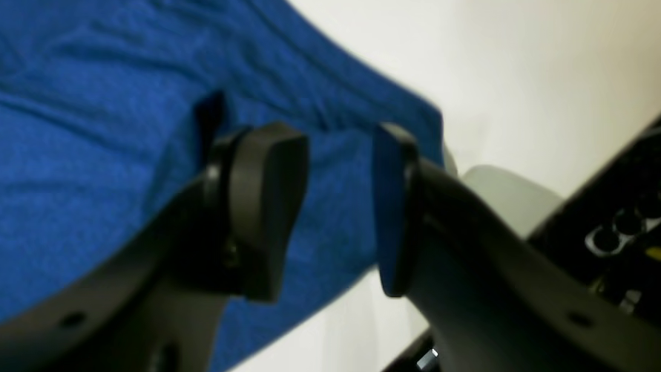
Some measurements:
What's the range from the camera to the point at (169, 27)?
Looks like 24 cm.
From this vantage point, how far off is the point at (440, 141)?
Roughly 16 cm from the viewpoint.
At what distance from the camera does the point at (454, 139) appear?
The camera is 16 cm from the point at (454, 139).
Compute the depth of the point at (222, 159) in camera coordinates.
Looks like 9 cm.
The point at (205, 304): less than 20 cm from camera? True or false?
true
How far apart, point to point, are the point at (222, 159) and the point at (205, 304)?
It comes to 3 cm.
